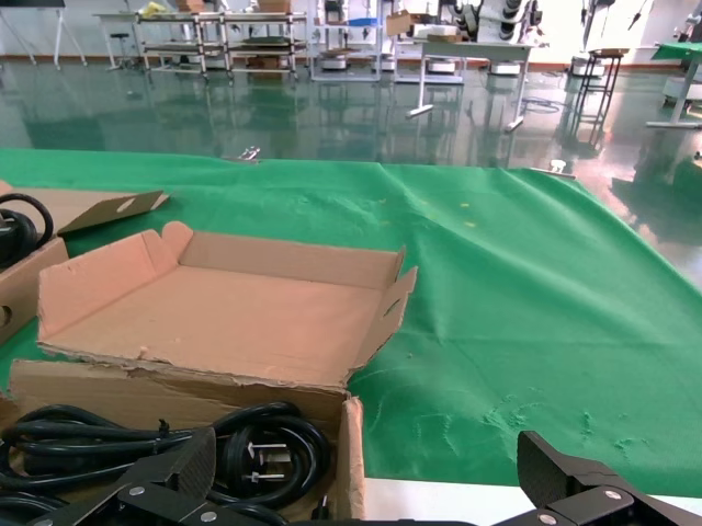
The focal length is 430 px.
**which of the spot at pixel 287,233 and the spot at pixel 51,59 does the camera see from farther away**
My answer is the spot at pixel 51,59.

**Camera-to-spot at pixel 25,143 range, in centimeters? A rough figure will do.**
311 cm or so.

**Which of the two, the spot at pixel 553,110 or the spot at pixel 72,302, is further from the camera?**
The spot at pixel 553,110 is the farther one.

